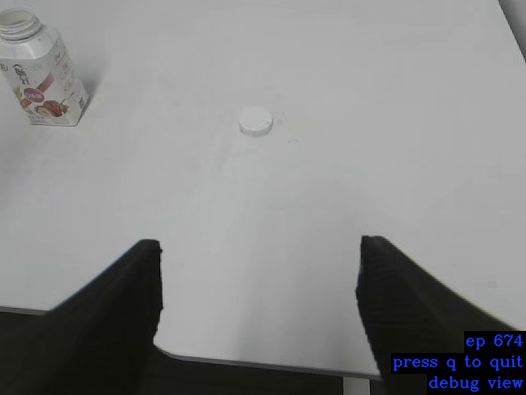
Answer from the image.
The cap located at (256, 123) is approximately 3.9 centimeters in width.
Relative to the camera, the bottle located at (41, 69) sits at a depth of 40.5 centimeters.
